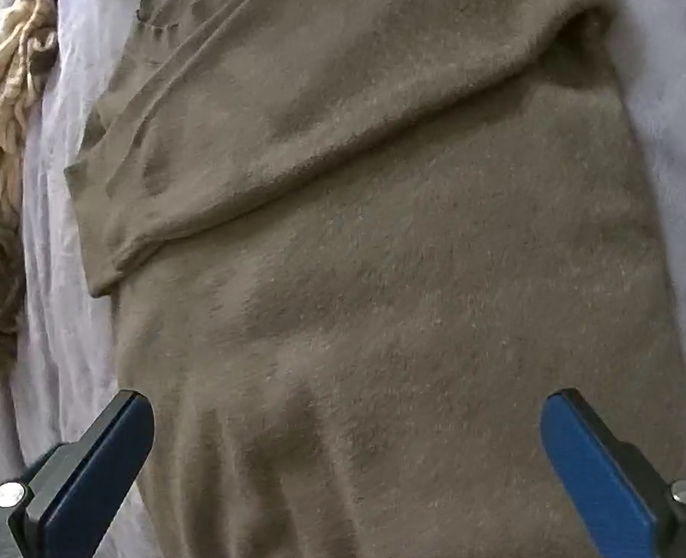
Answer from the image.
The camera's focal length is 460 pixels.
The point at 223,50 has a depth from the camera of 263 mm.
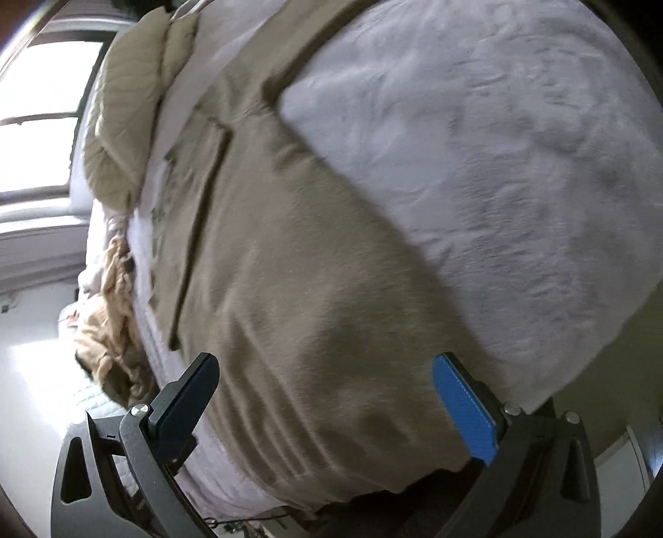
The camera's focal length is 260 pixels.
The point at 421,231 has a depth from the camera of 123 mm.
